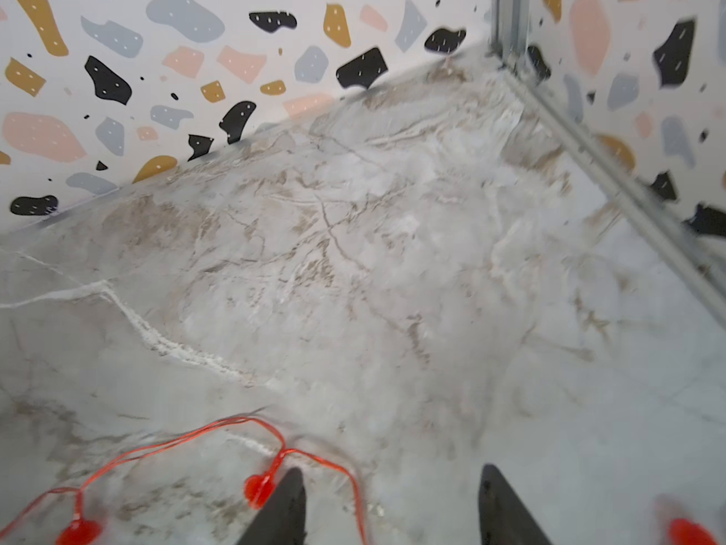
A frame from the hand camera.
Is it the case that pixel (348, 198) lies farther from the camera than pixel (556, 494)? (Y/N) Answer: Y
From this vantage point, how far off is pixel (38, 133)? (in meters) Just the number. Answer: 0.406
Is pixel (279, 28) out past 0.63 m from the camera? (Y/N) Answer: N
